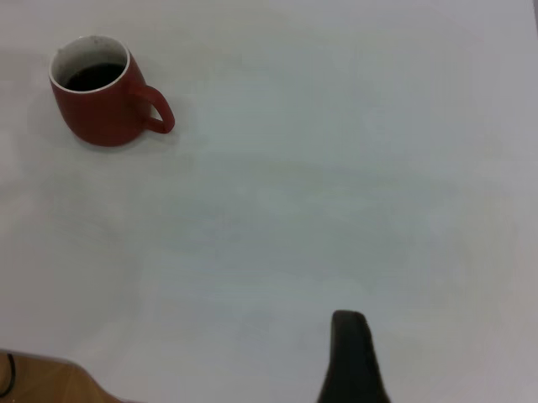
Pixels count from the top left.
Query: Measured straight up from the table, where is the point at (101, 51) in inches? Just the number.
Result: 2.5
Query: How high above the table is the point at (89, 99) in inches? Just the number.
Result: 3.1
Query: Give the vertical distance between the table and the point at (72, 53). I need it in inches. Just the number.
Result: 2.7
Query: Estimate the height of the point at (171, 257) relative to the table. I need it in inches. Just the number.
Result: 0.0
